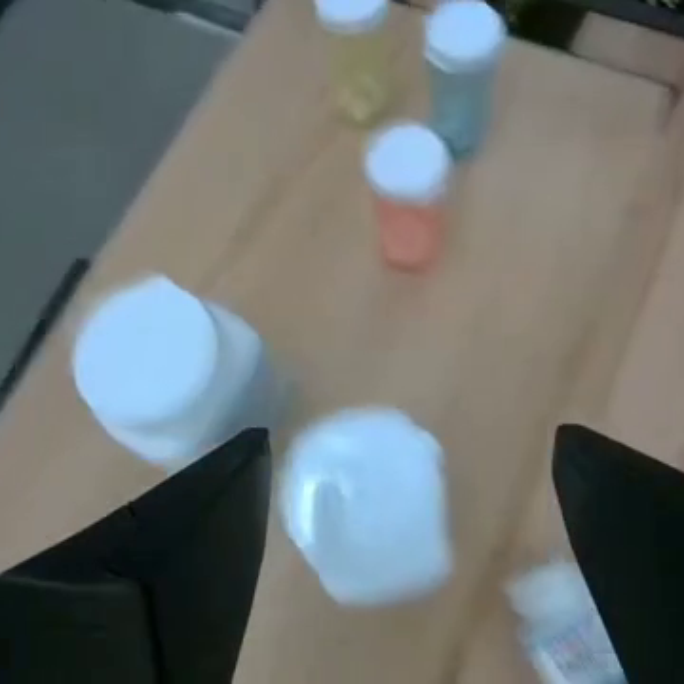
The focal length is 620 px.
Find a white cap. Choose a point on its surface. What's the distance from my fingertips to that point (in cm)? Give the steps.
Where the fingertips would meet: at (412, 455), depth ≈ 11.0 cm
White cap: at (151, 367), depth ≈ 15.5 cm
Ahead = object depth - fingertip depth = 15.5 - 11.0 = 4.5 cm
Right of the fingertips ≈ -6.2 cm
Down from the fingertips ≈ -1.4 cm
Distance = √(ahead² + right² + down²) = √(4.5² + (-6.2)² + (-1.4)²) = 7.8 cm
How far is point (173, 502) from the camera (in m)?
0.07
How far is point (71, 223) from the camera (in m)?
1.33
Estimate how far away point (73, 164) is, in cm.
138.2
